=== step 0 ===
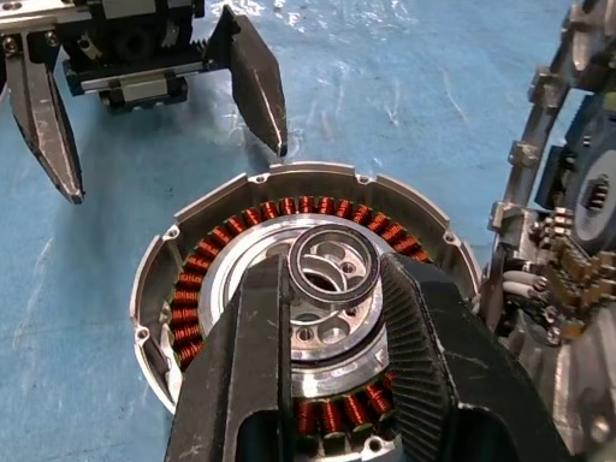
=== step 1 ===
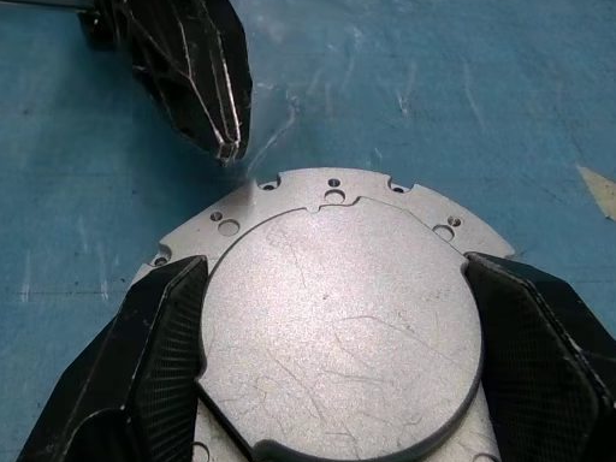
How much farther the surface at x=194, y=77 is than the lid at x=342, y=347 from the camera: 0.030 meters.
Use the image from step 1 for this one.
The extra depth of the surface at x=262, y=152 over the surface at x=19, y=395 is 0.056 meters.
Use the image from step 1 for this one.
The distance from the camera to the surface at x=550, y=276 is 0.086 meters.
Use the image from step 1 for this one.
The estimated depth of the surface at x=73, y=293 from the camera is 0.136 meters.
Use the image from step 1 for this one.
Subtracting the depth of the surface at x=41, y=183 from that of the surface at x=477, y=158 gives 0.035 meters.
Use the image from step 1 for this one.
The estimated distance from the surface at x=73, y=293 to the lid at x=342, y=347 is 0.090 meters.
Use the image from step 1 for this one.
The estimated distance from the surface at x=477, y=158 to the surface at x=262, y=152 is 0.085 meters.
